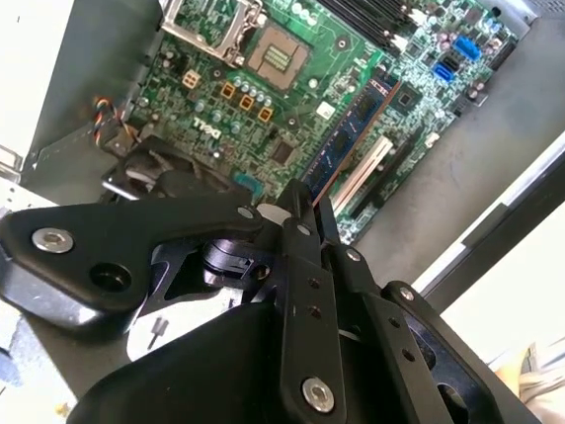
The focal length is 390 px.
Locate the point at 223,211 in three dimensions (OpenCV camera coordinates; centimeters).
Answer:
(-1.6, 0.0, 10.8)

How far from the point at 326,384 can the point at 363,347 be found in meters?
0.024

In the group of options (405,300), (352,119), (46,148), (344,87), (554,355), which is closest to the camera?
(405,300)

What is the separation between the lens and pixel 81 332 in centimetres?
6.7

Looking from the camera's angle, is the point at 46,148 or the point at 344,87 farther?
the point at 344,87

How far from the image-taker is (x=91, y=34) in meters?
0.217

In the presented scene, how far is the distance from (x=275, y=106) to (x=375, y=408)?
30.1cm

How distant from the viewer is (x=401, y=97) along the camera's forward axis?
1.102ft

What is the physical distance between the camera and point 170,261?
93 millimetres

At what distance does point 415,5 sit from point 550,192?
0.184 meters

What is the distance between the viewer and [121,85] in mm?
310

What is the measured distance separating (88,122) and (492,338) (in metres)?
0.514

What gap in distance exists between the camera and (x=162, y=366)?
0.062 meters

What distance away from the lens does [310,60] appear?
32.4 cm

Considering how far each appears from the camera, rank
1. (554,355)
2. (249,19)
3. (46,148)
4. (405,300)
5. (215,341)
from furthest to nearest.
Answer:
1. (554,355)
2. (249,19)
3. (46,148)
4. (405,300)
5. (215,341)

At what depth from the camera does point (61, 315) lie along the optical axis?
6.6cm

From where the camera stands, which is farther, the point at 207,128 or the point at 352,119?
the point at 207,128

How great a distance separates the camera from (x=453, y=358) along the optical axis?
9.5cm

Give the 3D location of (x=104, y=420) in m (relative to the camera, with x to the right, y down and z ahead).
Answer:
(-0.024, 0.028, 0.051)

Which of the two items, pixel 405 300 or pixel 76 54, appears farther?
pixel 76 54

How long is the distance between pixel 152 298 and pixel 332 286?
0.043 metres

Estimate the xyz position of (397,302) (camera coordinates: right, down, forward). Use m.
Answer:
(0.033, 0.026, 0.110)

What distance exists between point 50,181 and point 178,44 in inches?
6.12
